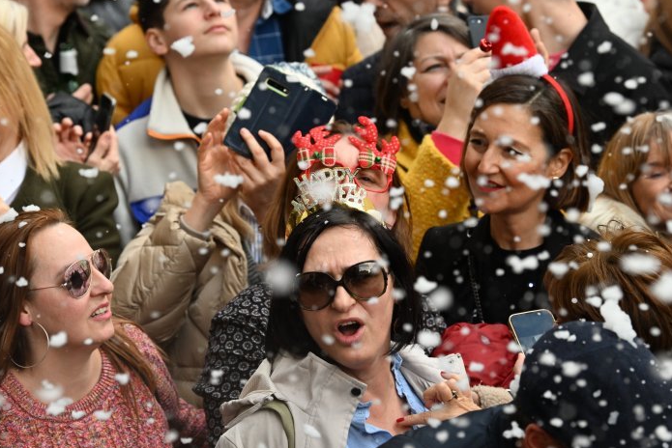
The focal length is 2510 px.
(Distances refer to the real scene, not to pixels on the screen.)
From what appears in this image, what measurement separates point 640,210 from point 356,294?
3095mm

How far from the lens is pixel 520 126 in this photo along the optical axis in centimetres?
889

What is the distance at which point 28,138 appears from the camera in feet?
32.6

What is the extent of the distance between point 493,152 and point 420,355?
146 centimetres

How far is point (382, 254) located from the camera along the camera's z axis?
288 inches

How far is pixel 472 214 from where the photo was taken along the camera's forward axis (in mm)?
10117

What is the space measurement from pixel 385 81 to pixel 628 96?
107 cm

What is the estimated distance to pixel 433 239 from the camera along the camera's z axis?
9.21 metres

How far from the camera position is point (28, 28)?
39.4 ft

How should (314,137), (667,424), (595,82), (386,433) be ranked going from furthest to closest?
(595,82), (314,137), (386,433), (667,424)

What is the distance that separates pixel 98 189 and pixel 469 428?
4.03m

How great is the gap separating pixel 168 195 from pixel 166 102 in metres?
1.31

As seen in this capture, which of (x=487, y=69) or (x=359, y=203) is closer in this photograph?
(x=359, y=203)

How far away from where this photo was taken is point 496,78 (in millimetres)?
9609

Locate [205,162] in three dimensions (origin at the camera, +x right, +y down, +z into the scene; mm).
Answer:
(-501, -236, 9648)

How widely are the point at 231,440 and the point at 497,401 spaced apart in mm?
870

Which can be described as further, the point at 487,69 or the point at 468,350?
the point at 487,69

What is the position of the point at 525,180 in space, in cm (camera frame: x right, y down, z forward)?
(67, -15, 882)

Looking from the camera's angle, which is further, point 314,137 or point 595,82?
point 595,82

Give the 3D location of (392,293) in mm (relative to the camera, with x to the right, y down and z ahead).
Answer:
(165, 203, 7375)

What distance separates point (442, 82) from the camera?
35.7 ft

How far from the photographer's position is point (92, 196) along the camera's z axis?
9969 millimetres

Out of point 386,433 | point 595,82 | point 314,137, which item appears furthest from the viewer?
point 595,82
